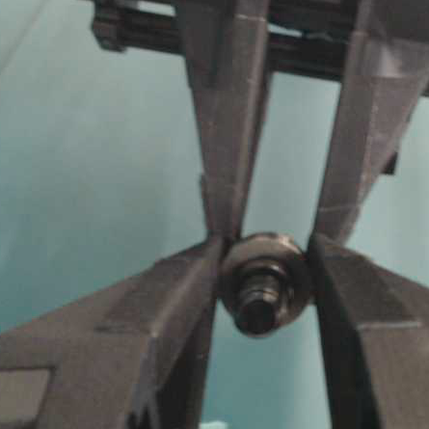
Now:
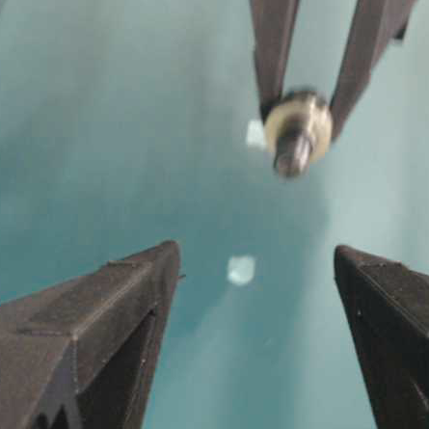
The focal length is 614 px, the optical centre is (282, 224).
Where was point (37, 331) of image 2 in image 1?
on the gripper
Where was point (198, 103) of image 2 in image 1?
[150, 205]
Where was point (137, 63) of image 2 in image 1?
[78, 157]
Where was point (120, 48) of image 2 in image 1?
[58, 140]
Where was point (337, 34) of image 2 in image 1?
[314, 115]
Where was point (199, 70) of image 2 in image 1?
[152, 164]
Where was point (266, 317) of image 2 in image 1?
out of view
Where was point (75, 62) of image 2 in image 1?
[3, 158]
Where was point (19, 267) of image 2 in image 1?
out of view
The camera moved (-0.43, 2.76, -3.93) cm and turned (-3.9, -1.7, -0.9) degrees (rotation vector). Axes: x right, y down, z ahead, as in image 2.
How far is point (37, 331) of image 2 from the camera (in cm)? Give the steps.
Match in image 1: it moves with the camera, so can't triangulate
Depth ≈ 7.9 cm
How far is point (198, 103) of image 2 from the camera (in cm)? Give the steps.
Match in image 1: (150, 205)
Lens distortion: small
With the camera's turn undone = (150, 205) rotated by (3.9, 1.7, 0.9) degrees = (169, 161)
Disparity in y = 161 - 103 = 58 px
Pixels from centre = 161 - 224 = -63 px
Depth = (focal length · move down - pixels from centre · move ahead) / disparity = (614 · 2.76 - (-63) · (-3.93)) / 58 = (1694.64 - 247.59) / 58 = 1447.05 / 58 = 24.9 cm
